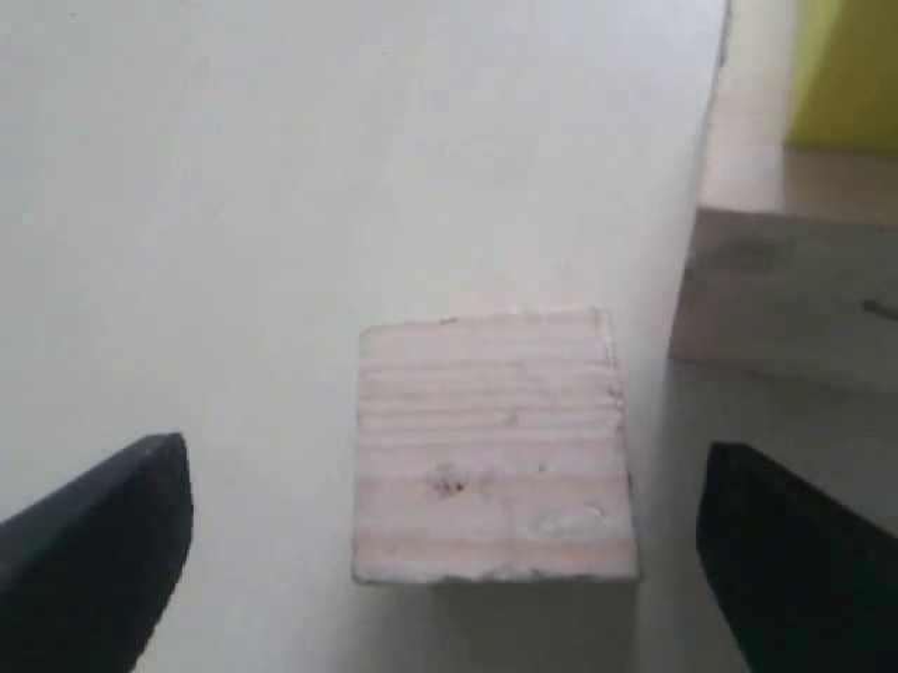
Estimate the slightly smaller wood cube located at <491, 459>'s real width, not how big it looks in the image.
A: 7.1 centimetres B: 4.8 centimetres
B
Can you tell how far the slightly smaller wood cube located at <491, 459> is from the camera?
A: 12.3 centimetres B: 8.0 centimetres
A
